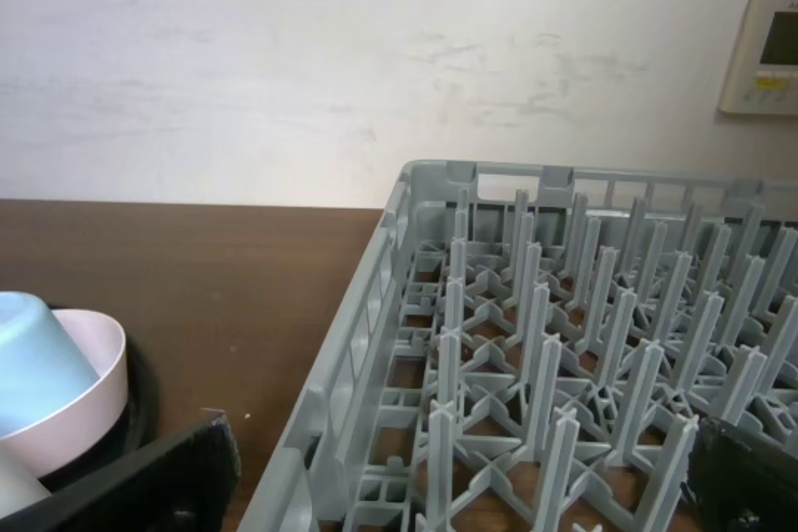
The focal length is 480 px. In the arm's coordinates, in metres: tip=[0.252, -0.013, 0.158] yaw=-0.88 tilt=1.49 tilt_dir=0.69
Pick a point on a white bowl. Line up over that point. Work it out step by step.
White bowl: at (48, 444)
Where the gripper would land: below the image
Error right in the image ≈ -0.222 m
Error up in the image ≈ 0.112 m
Image right, in the arm's axes = (cos(yaw), sin(yaw)) = (cos(-0.88), sin(-0.88)) = (0.637, -0.771)
Image up, in the arm's axes = (-sin(yaw), cos(yaw)) = (0.771, 0.637)
Move = error right × image right + error up × image up = -0.222 × (0.637, -0.771) + 0.112 × (0.771, 0.637) = (-0.055, 0.243) m
Target = tip + move = (0.252, -0.013) + (-0.055, 0.243) = (0.197, 0.230) m
Distance to move = √((-0.055)² + 0.243²) = 0.249 m
Already lined up (within 0.02 m)? 0.249 ≥ 0.02, so no
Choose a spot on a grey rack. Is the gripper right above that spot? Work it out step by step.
Grey rack: at (630, 253)
Where the gripper would land: below the image
Error right in the image ≈ 0.164 m
Error up in the image ≈ 0.346 m
Image right, in the arm's axes = (cos(yaw), sin(yaw)) = (cos(-0.88), sin(-0.88)) = (0.637, -0.771)
Image up, in the arm's axes = (-sin(yaw), cos(yaw)) = (0.771, 0.637)
Move = error right × image right + error up × image up = 0.164 × (0.637, -0.771) + 0.346 × (0.771, 0.637) = (0.371, 0.094) m
Target = tip + move = (0.252, -0.013) + (0.371, 0.094) = (0.623, 0.081) m
Distance to move = √(0.371² + 0.094²) = 0.383 m
Lined up (within 0.02 m)? 0.383 ≥ 0.02, so no
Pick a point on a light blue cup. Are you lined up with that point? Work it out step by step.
Light blue cup: at (45, 374)
Where the gripper would land: below the image
Error right in the image ≈ -0.227 m
Error up in the image ≈ 0.132 m
Image right, in the arm's axes = (cos(yaw), sin(yaw)) = (cos(-0.88), sin(-0.88)) = (0.637, -0.771)
Image up, in the arm's axes = (-sin(yaw), cos(yaw)) = (0.771, 0.637)
Move = error right × image right + error up × image up = -0.227 × (0.637, -0.771) + 0.132 × (0.771, 0.637) = (-0.043, 0.259) m
Target = tip + move = (0.252, -0.013) + (-0.043, 0.259) = (0.209, 0.246) m
Distance to move = √((-0.043)² + 0.259²) = 0.263 m
Lined up (within 0.02 m)? 0.263 ≥ 0.02, so no
